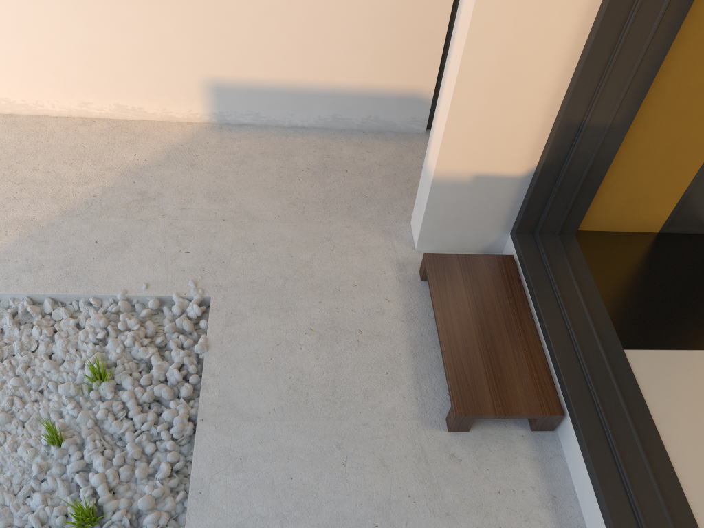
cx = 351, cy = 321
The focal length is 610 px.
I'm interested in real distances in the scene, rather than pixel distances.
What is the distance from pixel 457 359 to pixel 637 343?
2.06ft

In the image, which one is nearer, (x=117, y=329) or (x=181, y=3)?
(x=117, y=329)

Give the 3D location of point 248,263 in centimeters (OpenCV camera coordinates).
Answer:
(-39, -22, 230)

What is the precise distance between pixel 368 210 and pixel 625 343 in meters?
1.14

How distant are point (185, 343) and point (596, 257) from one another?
5.07 ft

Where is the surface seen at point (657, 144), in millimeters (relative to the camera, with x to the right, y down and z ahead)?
(1058, -612, 2102)

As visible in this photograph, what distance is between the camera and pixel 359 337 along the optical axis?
2126 millimetres

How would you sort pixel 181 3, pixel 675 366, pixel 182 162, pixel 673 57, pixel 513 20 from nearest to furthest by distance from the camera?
pixel 513 20 < pixel 673 57 < pixel 675 366 < pixel 181 3 < pixel 182 162

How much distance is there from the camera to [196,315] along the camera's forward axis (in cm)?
213

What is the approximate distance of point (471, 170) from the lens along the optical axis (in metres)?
2.14

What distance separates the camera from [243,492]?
1.73 m

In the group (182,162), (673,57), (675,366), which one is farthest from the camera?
(182,162)

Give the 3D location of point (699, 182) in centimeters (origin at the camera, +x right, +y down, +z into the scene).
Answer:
(130, -52, 227)

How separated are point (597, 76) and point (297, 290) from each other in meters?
1.20

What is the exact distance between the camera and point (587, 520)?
1.76 meters

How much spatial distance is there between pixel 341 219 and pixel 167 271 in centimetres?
73

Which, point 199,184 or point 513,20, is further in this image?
point 199,184

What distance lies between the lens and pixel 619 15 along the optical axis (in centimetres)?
171

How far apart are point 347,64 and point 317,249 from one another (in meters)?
0.90

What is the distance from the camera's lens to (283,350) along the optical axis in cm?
206

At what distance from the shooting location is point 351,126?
114 inches

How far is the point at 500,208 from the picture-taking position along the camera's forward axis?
7.51 ft

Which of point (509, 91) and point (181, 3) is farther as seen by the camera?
point (181, 3)
